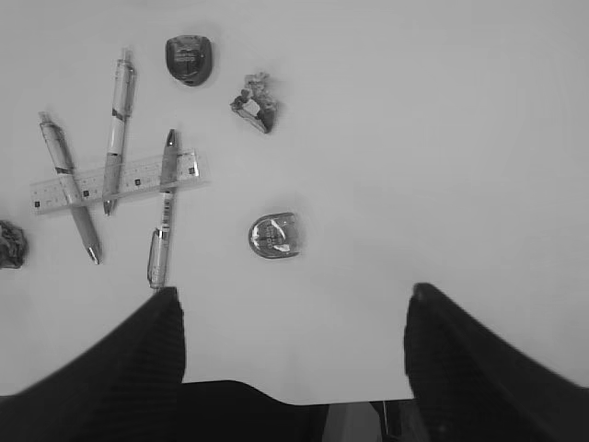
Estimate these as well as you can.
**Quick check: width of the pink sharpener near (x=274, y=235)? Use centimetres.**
4.0 centimetres

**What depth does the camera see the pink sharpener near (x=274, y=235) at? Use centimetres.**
36.6 centimetres

